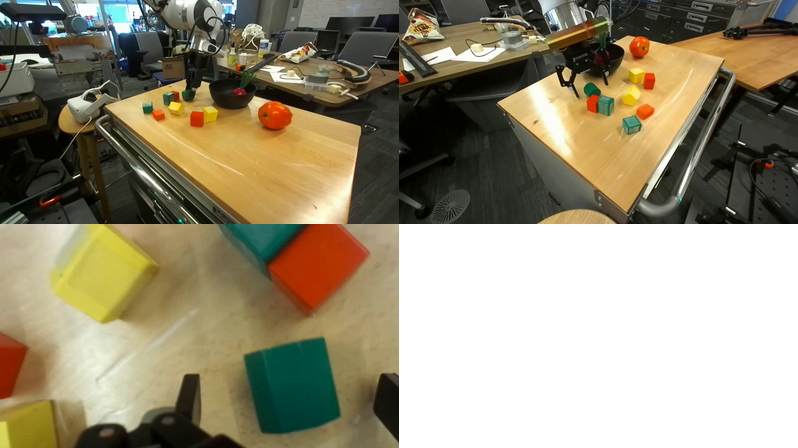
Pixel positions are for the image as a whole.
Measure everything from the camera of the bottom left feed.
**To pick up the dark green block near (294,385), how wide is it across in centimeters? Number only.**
4.1

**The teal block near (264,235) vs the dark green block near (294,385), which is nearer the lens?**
teal block

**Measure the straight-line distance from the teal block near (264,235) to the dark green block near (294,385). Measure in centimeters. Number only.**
6.7

